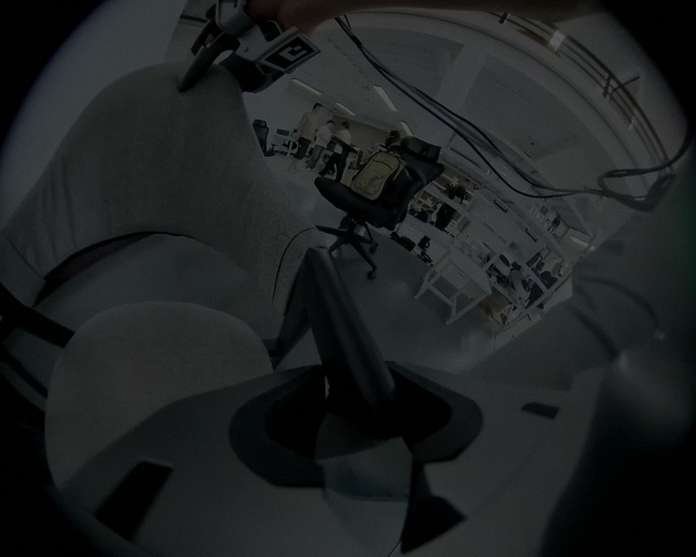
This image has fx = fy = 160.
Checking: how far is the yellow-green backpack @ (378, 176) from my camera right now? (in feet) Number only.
3.1
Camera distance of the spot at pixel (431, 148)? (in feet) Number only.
3.3
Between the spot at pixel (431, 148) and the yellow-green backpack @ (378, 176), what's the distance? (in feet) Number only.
2.0
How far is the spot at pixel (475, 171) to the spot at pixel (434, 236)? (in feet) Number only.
2.5
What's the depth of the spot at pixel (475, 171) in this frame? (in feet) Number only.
3.7
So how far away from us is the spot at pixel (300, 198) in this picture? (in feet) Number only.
6.6
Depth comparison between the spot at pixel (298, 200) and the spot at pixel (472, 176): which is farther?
spot at pixel (298, 200)
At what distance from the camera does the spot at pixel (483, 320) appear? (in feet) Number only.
4.9
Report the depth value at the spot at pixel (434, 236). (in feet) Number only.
5.4
